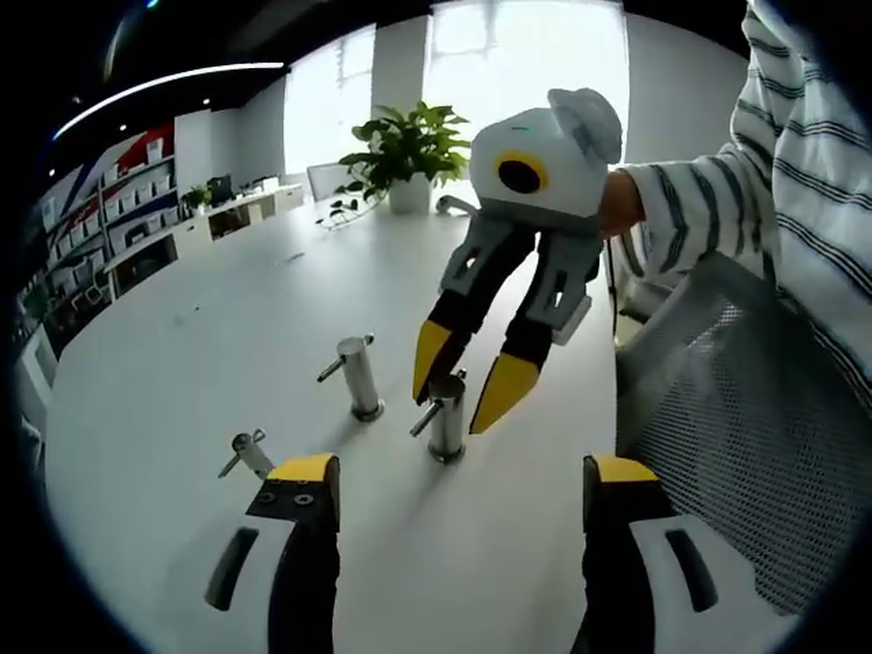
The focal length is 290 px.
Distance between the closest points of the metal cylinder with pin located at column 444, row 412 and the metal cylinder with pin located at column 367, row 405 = 43 mm
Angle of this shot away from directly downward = 56 deg
